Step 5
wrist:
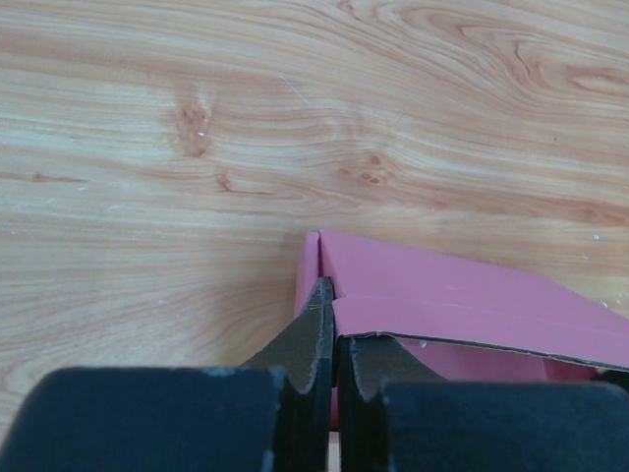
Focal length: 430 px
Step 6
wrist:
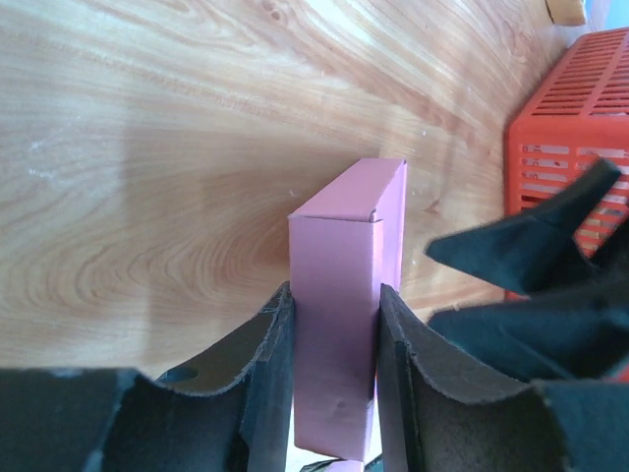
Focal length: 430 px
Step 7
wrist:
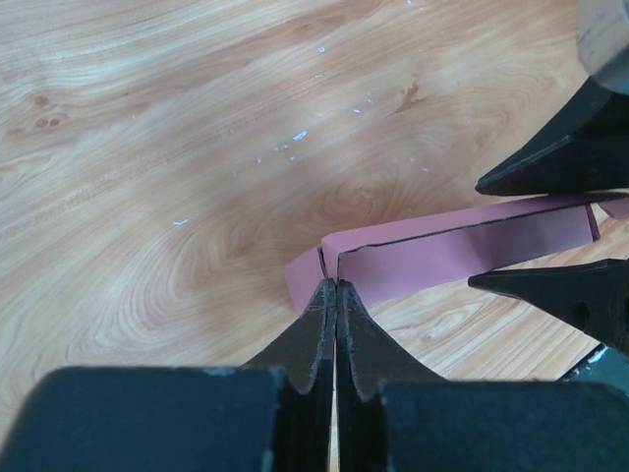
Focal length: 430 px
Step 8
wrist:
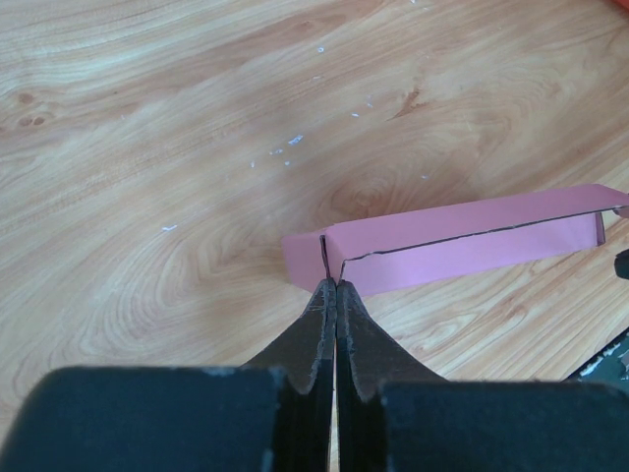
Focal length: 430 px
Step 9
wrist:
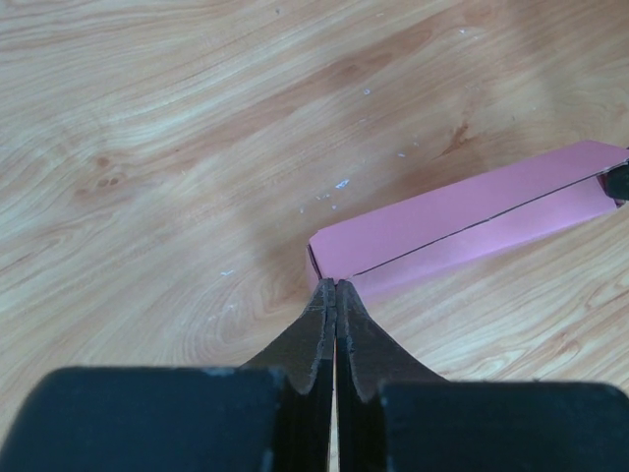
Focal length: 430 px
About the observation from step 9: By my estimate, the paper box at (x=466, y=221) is 16 centimeters from the camera.
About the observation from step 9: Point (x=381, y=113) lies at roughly 24 centimeters from the camera.
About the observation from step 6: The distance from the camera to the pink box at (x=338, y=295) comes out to 12 centimeters.
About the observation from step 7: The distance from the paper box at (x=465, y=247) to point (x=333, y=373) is 10 centimeters.
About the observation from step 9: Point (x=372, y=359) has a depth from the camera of 8 centimeters.
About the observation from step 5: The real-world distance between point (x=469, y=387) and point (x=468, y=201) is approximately 21 centimeters.
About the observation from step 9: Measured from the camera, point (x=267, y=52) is 23 centimeters away.
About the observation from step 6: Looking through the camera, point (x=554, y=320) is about 19 centimeters away.
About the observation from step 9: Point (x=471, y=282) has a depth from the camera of 24 centimeters.
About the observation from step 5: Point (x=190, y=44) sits 21 centimeters from the camera.
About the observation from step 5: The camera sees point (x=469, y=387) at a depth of 3 centimeters.
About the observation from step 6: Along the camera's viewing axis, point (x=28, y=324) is 13 centimeters out.
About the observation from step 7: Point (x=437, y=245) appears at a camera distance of 15 centimeters.
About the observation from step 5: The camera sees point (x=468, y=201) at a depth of 23 centimeters.
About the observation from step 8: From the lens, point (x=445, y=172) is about 25 centimeters away.
